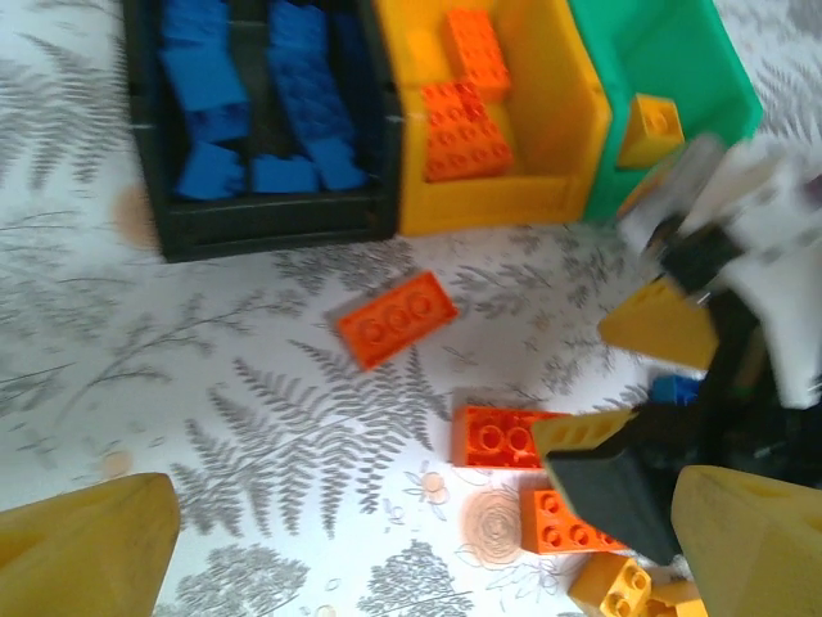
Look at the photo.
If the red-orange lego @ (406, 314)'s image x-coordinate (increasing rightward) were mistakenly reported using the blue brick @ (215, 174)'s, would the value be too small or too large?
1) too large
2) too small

2

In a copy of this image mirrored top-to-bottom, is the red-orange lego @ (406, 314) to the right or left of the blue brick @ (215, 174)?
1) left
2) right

2

